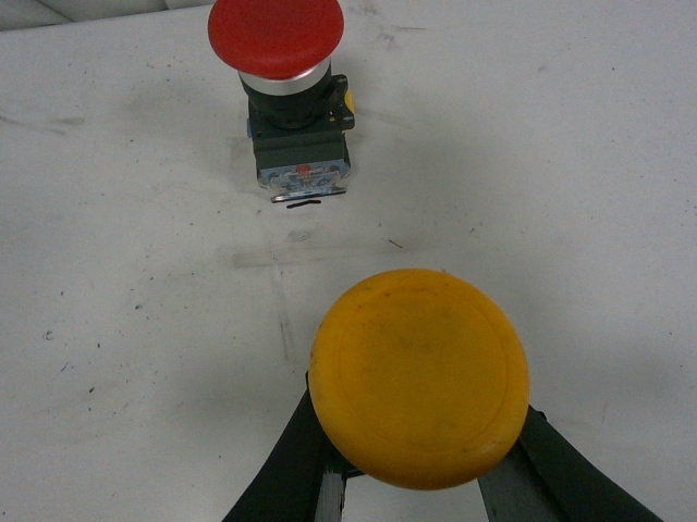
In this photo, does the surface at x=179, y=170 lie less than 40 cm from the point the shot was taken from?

Yes.

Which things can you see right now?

I can see a red-capped push button, a round yellow object and dark gripper fingers on a white surface.

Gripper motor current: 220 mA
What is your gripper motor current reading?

My gripper motor current reads 220 mA.

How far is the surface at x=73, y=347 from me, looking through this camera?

About 16 cm.

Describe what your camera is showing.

A round yellow object sits at the tips of my dark gripper fingers, with a red mushroom-style push button lying further away on a scuffed white surface.

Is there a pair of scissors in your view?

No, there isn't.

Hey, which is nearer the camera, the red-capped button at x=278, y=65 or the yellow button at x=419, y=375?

The yellow button.

